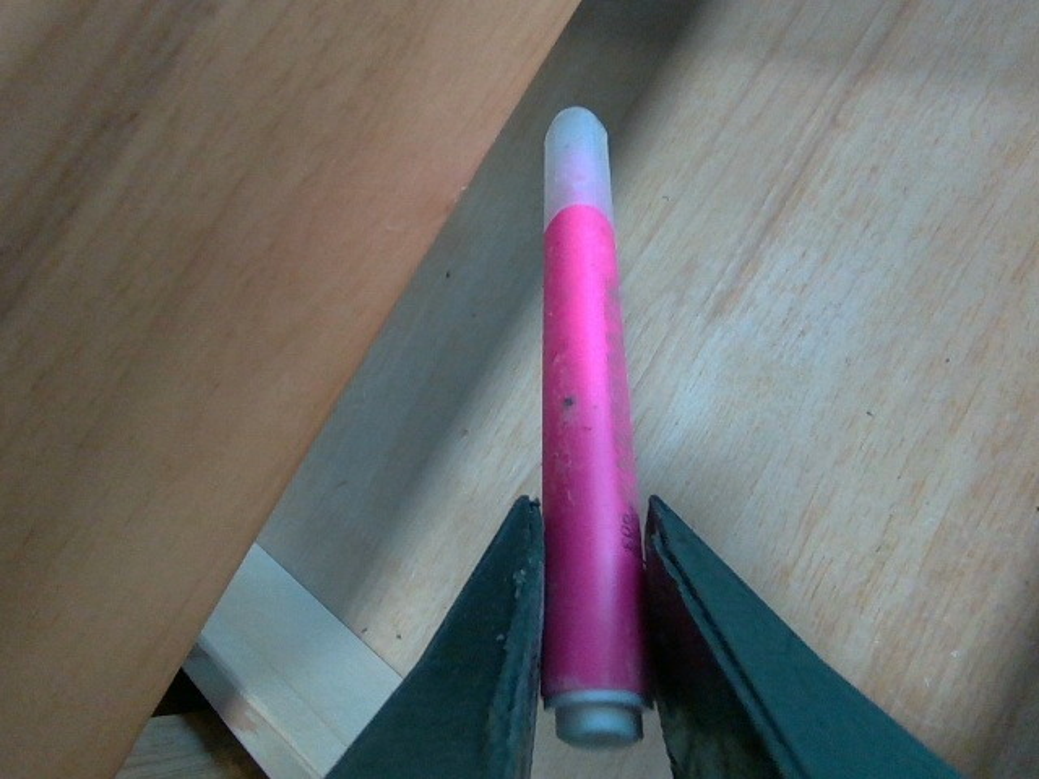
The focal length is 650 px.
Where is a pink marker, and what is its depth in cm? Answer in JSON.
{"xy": [593, 666], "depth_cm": 8.2}
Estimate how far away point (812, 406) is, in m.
0.210
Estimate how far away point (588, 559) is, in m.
0.092
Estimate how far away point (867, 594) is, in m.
0.188
